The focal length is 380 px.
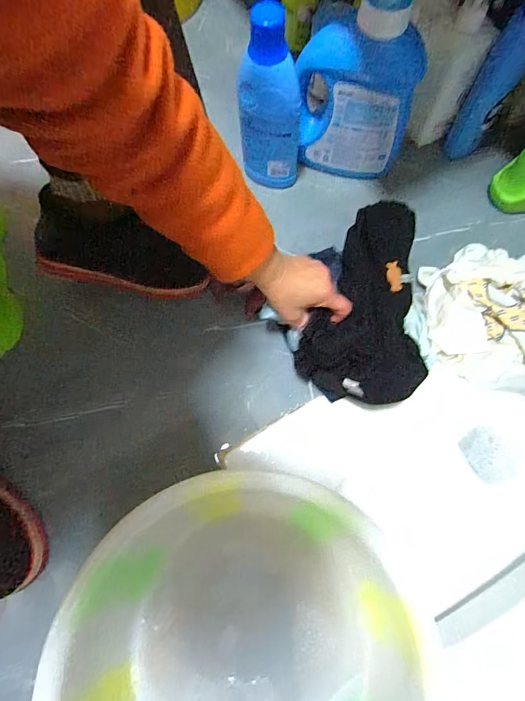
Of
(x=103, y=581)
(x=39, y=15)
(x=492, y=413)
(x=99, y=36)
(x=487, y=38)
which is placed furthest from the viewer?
(x=492, y=413)

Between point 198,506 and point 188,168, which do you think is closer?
point 188,168

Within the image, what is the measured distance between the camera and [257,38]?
41.3 cm

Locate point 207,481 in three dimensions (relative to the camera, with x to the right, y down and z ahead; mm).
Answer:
(-56, 135, 397)

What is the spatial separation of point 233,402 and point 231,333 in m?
0.099

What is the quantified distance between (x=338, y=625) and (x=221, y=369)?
1.121 ft

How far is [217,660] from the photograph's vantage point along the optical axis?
0.438 meters

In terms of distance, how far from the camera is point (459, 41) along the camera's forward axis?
1.663ft

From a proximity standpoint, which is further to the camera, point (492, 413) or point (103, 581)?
point (492, 413)

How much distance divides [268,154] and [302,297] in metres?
0.258

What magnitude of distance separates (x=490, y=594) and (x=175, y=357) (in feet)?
1.739

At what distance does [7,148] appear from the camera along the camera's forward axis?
61.7 centimetres

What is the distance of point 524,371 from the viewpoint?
21.08 inches

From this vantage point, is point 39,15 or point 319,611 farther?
point 319,611

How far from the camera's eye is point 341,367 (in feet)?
1.644

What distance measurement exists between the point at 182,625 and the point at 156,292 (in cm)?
41.7

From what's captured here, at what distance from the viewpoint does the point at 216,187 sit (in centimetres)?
30.4

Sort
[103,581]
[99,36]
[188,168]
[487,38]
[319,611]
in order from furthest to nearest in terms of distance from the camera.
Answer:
[487,38]
[319,611]
[103,581]
[188,168]
[99,36]

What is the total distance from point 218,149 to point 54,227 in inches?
12.26

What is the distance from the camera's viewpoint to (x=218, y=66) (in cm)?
73.7

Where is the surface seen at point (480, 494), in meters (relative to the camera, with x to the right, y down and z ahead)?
(0.375, 0.246, 0.638)

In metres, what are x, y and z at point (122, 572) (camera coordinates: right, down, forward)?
(-0.145, 0.231, 0.407)

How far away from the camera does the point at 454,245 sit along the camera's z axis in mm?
585
